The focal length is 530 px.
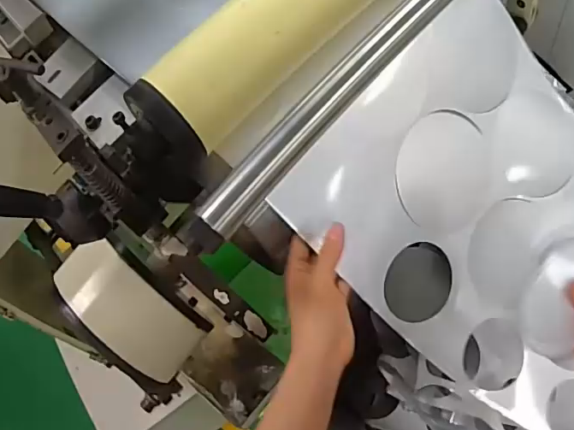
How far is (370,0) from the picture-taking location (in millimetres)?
429

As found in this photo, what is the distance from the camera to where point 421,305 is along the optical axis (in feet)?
2.549

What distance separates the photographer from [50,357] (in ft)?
6.118

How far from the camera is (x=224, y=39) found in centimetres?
39.3

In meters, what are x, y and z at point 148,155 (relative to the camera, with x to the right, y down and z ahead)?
(-0.108, -0.043, 0.395)

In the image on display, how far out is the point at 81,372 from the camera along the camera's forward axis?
1223 millimetres

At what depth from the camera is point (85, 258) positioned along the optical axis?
460mm

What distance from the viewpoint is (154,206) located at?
401mm

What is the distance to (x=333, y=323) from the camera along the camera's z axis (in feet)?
1.388

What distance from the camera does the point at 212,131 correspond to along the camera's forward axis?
406mm
